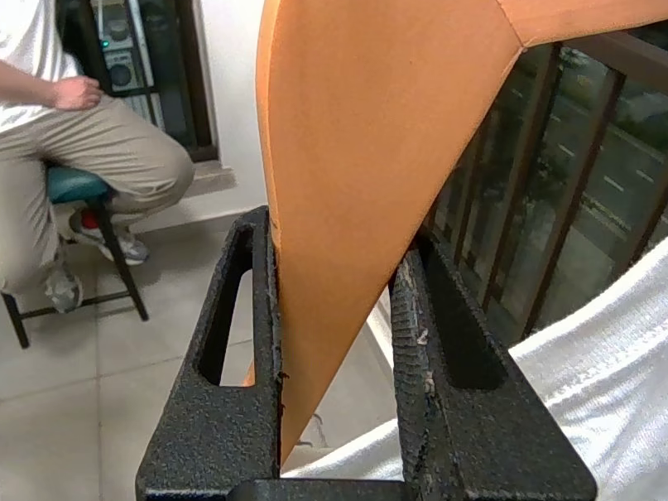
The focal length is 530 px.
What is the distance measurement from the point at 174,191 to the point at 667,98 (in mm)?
1148

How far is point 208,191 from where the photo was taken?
6.514 ft

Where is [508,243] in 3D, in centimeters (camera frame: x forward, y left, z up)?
(105.3, -33.1, 1.3)

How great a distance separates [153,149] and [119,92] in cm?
48.9

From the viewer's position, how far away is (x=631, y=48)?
0.63 metres

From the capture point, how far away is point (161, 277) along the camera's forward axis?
1910 millimetres

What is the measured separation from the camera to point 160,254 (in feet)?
6.59

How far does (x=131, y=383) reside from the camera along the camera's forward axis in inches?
61.27

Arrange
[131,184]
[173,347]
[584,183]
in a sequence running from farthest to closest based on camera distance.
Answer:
1. [173,347]
2. [131,184]
3. [584,183]

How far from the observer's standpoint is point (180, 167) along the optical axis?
4.668 feet

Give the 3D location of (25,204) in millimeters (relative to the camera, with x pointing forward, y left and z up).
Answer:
(1197, 723, 106)

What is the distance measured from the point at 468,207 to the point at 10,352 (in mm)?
1484

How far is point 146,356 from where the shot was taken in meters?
1.64

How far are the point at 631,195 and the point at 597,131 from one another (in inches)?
3.86

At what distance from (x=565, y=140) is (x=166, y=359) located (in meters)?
1.28

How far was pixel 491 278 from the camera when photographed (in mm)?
1131

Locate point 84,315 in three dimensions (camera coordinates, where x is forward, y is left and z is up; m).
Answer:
(1.777, 0.855, -0.223)

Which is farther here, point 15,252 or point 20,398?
point 20,398

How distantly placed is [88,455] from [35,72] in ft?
3.27

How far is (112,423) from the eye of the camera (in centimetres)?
145.7

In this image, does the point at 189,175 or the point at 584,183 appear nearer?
the point at 584,183

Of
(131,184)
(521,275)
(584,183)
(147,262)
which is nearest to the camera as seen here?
(584,183)
